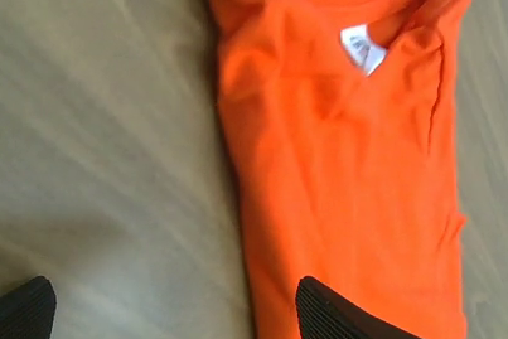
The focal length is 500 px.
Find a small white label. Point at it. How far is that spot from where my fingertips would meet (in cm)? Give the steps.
Where the fingertips would meet: pixel (173, 282), depth ≈ 14.9 cm
Small white label: pixel (367, 54), depth ≈ 25.1 cm
Ahead = object depth - fingertip depth = 25.1 - 14.9 = 10.2 cm
Right of the fingertips ≈ 9.5 cm
Down from the fingertips ≈ -10.5 cm
Straight-line distance = √(ahead² + right² + down²) = √(10.2² + 9.5² + (-10.5)²) = 17.5 cm
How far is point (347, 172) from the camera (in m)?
0.242
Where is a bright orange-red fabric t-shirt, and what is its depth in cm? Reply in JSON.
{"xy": [338, 57], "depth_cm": 19.9}
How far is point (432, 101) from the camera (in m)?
0.287
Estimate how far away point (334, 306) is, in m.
0.121
